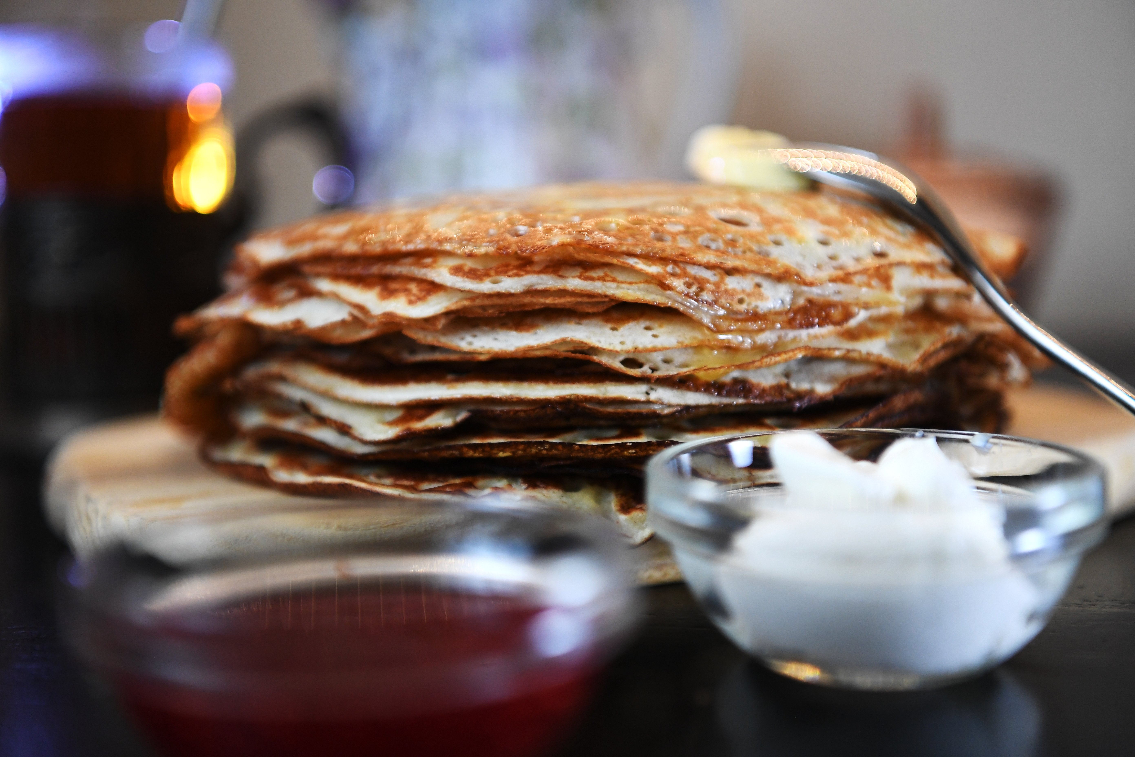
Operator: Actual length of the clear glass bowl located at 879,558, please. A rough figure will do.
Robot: 3 inches
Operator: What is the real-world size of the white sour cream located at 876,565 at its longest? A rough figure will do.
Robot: 3 inches
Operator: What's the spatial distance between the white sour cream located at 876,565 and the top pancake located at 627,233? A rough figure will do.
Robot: 4 inches
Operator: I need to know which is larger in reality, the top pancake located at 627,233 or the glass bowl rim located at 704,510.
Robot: the top pancake
